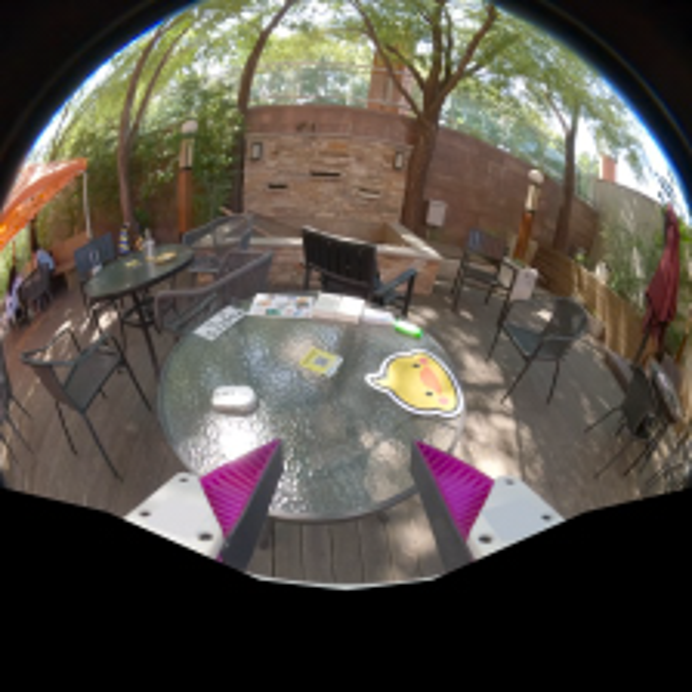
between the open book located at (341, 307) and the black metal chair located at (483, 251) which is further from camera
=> The black metal chair.
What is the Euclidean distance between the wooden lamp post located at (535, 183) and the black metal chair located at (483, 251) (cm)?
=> 200.3 cm.
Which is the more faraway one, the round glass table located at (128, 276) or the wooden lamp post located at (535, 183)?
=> The wooden lamp post.
